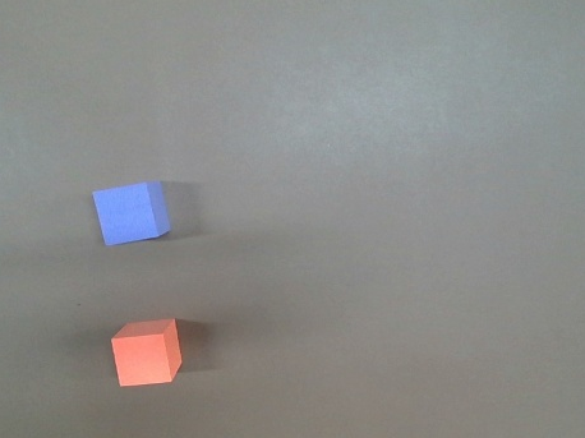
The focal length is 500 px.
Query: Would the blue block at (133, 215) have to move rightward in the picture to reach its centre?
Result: yes
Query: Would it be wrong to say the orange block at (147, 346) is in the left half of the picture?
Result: no
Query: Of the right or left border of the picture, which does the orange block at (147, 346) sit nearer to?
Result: left
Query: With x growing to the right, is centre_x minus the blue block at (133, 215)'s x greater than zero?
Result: yes
